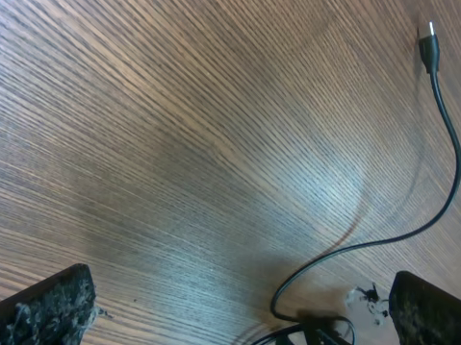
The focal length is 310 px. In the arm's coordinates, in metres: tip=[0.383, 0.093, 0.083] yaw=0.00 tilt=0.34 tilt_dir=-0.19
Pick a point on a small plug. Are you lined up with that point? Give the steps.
Small plug: at (428, 37)
Spot straight below the gripper: (188, 151)
Gap right in the picture ≈ 0.151 m
Gap up in the picture ≈ 0.056 m
Picture right, in the arm's axes = (cos(yaw), sin(yaw)) = (cos(0.00), sin(0.00)) = (1.000, 0.000)
Picture up, in the arm's axes = (-sin(yaw), cos(yaw)) = (0.000, 1.000)
Move = gap right × picture right + gap up × picture up = 0.151 × (1.000, 0.000) + 0.056 × (0.000, 1.000) = (0.151, 0.056) m
New position = tip + move = (0.383, 0.093) + (0.151, 0.056) = (0.534, 0.149) m
Distance to move = √(0.151² + 0.056²) = 0.161 m
Lined up (within 0.02 m)? 0.161 ≥ 0.02, so no
